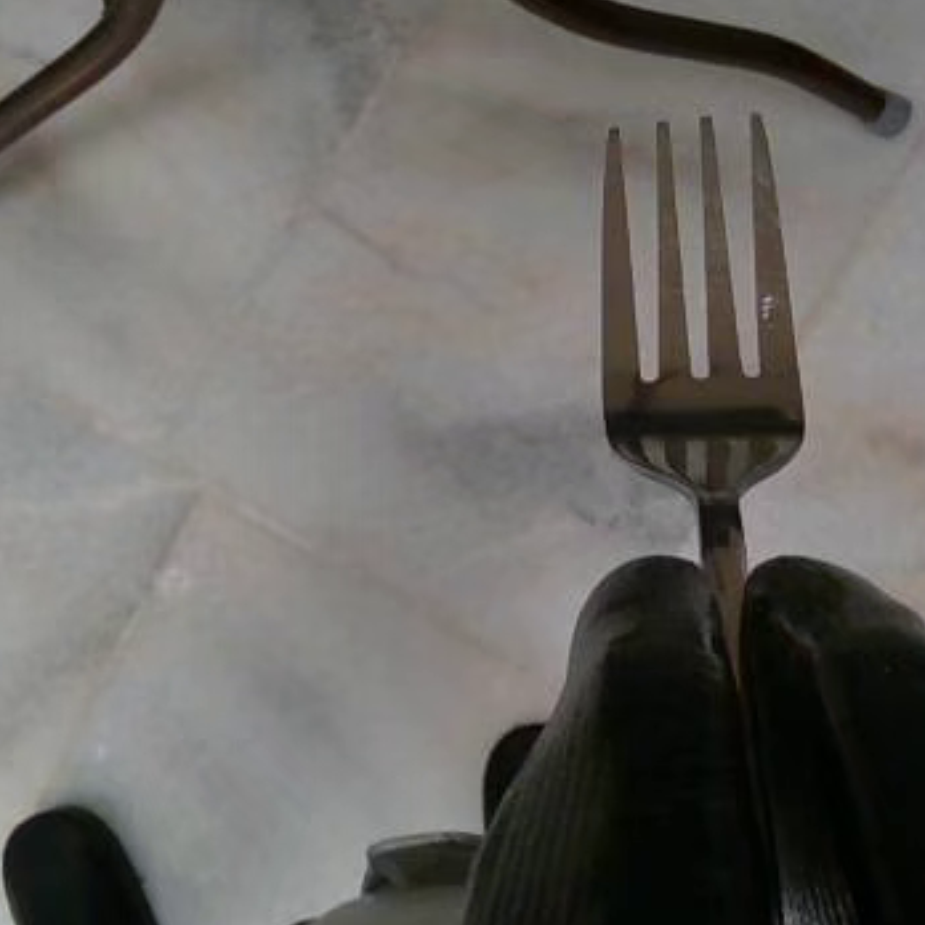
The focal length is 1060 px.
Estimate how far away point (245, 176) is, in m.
0.70
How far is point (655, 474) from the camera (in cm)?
12.1
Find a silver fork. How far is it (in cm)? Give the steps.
Position in the image: (721, 431)
Edge pixels: (605, 404), (798, 381)
Apparent size = √((798 - 605)² + (404 - 381)²) = 194 px
True size ≈ 2.3 cm
Distance = focal length · true size / apparent size = 1060 · 2.3 / 194 = 12.6 cm
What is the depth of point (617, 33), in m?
0.57
